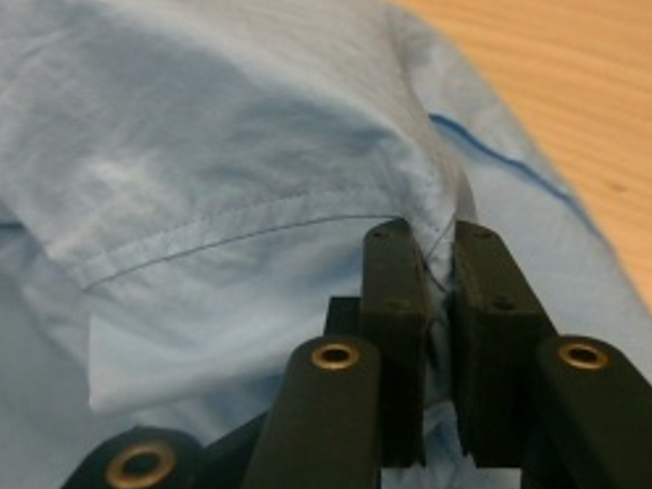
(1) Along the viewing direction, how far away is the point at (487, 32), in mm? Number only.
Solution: 245
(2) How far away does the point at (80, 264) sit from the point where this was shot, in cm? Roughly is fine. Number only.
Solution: 15
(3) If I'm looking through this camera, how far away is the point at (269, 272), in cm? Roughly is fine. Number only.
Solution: 14
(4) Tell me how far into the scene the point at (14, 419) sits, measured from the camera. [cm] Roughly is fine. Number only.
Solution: 17
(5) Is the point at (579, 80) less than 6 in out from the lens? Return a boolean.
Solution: False
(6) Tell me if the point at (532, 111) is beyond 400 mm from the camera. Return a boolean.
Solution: False
